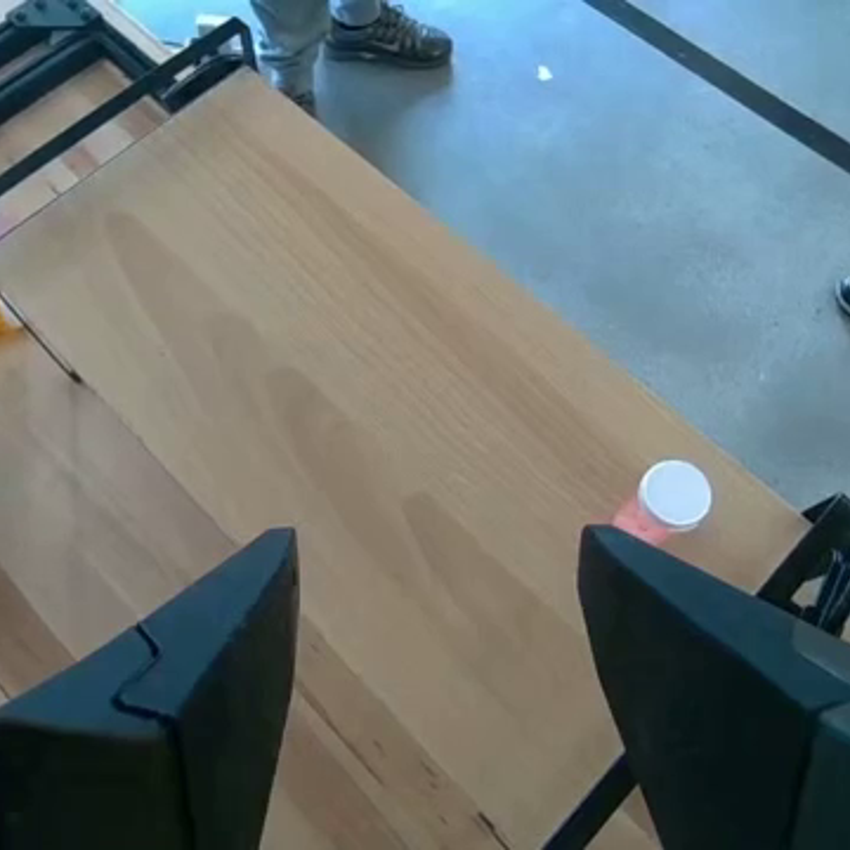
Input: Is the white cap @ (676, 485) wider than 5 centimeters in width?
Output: no
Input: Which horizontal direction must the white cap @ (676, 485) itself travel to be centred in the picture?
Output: left
